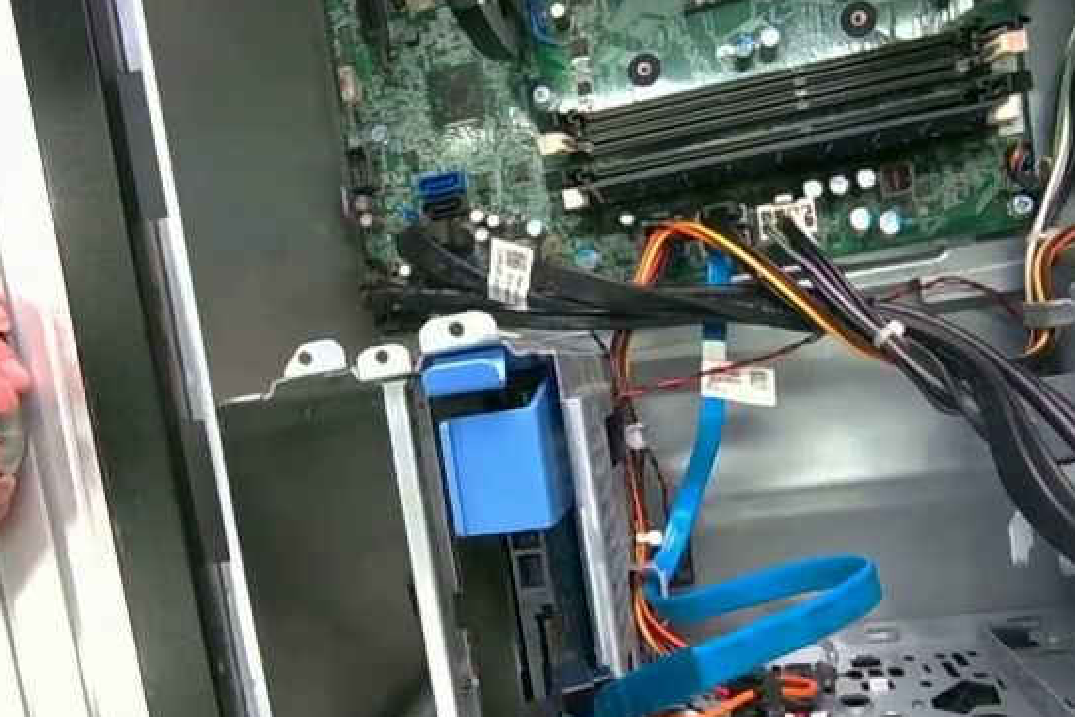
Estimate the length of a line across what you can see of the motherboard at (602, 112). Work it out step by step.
Actual size ≈ 24.4 cm
Edge pixels: (342, 112), (1026, 112)
Size in the image = 1026 - 342 = 684 px
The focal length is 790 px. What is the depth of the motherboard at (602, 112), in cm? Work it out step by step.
Distance = focal length * actual size / size in the image = 790 * 24.4 / 684 = 28.2 cm
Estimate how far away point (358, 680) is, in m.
0.26
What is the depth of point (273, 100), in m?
0.26
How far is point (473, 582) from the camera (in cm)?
18.1
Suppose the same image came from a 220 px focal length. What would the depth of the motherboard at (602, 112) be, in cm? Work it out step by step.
Distance = focal length * actual size / size in the image = 220 * 24.4 / 684 = 7.8 cm
